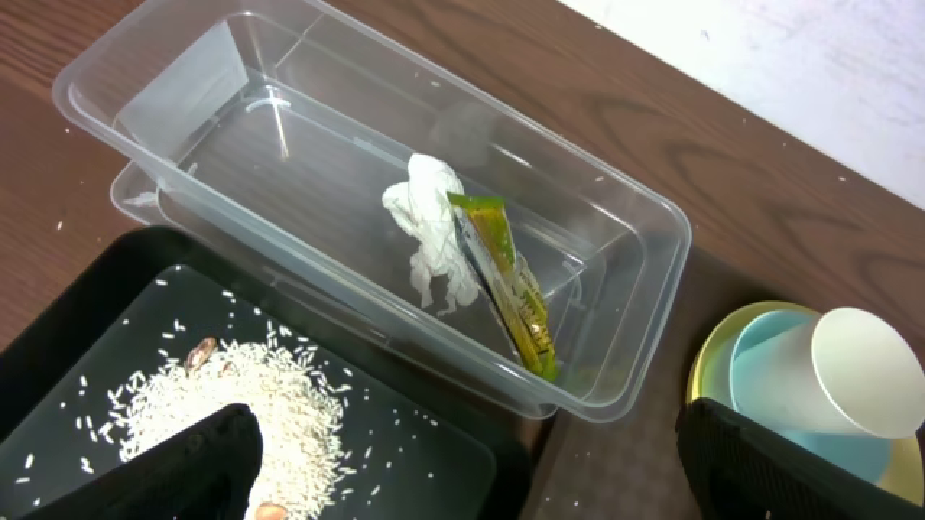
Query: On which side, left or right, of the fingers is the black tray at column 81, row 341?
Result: Left!
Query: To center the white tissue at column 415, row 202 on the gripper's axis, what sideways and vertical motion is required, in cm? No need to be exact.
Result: Go 3 centimetres to the left and 3 centimetres down.
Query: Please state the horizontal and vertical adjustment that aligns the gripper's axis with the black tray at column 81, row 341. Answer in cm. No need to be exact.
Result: The alignment correction needed for the black tray at column 81, row 341 in the end effector's frame is 22 centimetres to the left and 9 centimetres down.
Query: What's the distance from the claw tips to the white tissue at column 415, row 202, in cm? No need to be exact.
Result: Looks like 23 centimetres.
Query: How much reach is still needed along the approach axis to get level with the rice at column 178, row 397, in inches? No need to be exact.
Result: Looks like 6 inches.
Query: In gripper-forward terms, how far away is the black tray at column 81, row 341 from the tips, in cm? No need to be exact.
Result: The black tray at column 81, row 341 is 15 centimetres ahead.
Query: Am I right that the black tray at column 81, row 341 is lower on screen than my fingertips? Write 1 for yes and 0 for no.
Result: 0.
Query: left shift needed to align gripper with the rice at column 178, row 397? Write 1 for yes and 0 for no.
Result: 1
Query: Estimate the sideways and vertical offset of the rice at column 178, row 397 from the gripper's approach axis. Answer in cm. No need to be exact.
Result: The alignment correction needed for the rice at column 178, row 397 in the gripper's frame is 17 centimetres to the left and 12 centimetres down.
